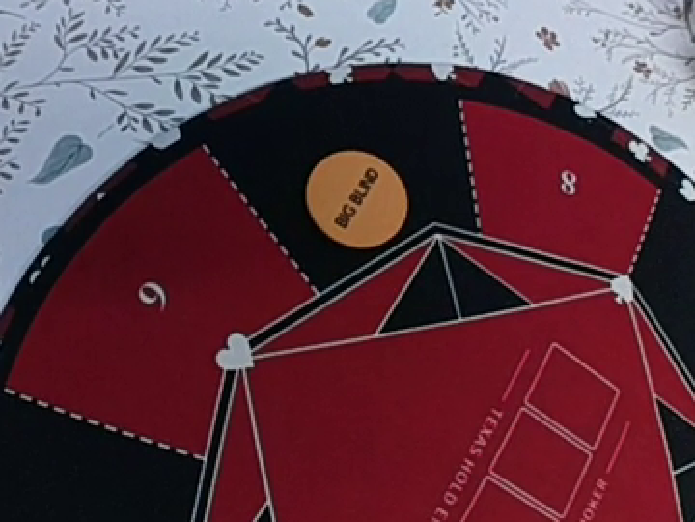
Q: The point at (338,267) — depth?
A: 0.295m.
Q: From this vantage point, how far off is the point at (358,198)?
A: 0.307m.
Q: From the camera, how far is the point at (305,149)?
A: 0.311m.
